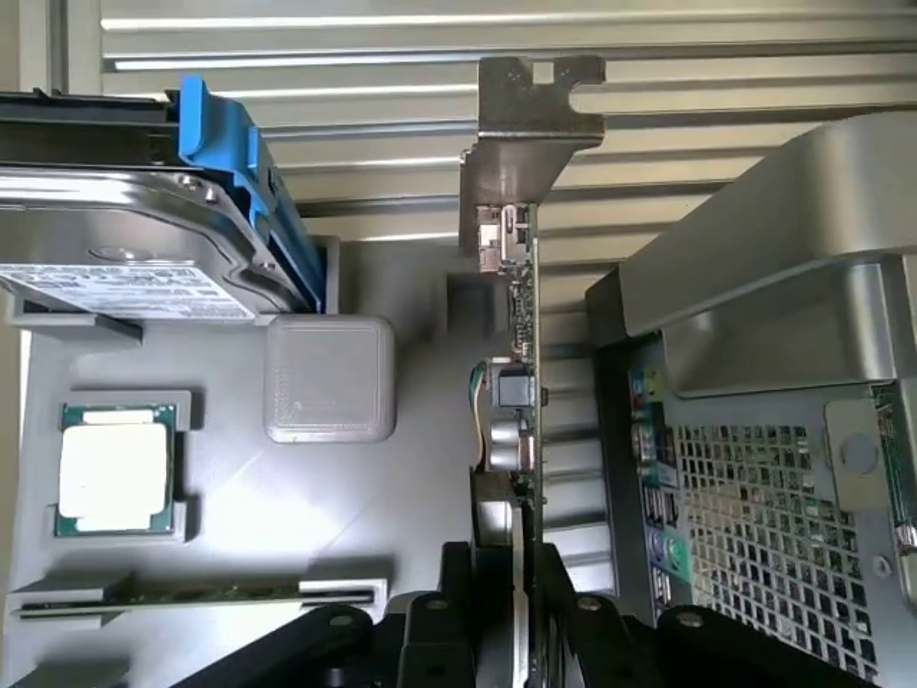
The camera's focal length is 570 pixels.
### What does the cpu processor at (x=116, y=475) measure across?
About 1.8 inches

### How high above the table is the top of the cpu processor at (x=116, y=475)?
About 0.6 inches

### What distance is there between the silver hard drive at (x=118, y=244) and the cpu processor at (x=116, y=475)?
About 5.1 inches

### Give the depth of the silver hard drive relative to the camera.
About 5.7 inches

